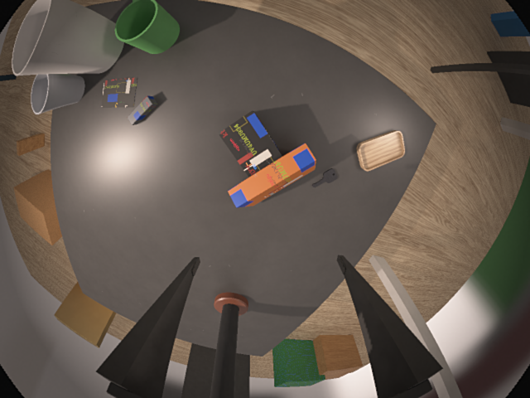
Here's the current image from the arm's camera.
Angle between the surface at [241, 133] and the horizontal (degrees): 0°
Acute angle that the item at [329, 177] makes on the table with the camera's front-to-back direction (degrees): 60°
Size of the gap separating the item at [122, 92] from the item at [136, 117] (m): 0.014 meters
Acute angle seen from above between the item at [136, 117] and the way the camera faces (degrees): 61°
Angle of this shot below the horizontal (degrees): 65°
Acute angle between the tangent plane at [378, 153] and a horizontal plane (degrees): 0°
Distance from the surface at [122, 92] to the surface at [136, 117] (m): 0.070 meters
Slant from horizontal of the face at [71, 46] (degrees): 89°
